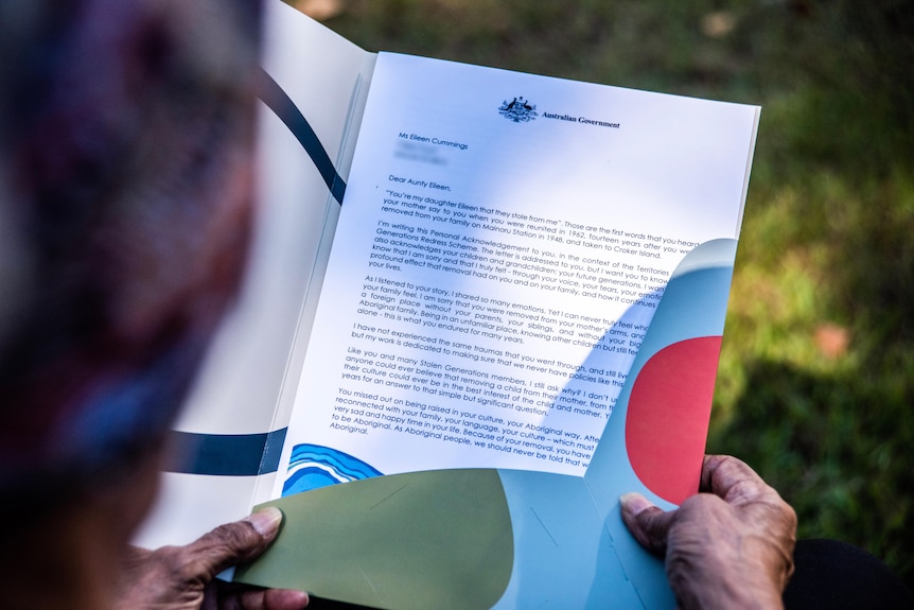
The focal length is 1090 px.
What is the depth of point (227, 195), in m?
0.539
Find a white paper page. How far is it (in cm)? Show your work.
Pixel: (504, 262)
Opposite edges: (279, 491), (665, 97)
Apparent span = sqrt((665 - 279)^2 + (491 - 97)^2) = 552 px
True span ≈ 28.5 cm
Distance from the camera = focal length * true span / apparent span = 1090 * 28.5 / 552 = 56.3 cm
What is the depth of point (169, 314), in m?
0.518
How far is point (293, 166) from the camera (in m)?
0.557
